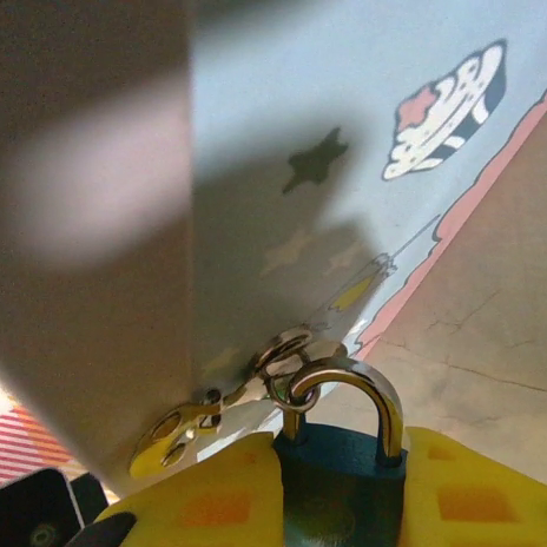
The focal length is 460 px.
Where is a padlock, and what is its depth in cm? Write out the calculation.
Location: (343, 476)
Edges: (279, 460), (404, 460)
Apparent size = 404 - 279 = 125 px
Actual size: about 2.2 cm
Distance = focal length * actual size / apparent size = 460 * 2.2 / 125 = 8.1 cm
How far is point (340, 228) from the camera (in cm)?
6.8
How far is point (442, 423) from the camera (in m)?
0.130
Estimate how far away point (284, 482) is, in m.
0.081
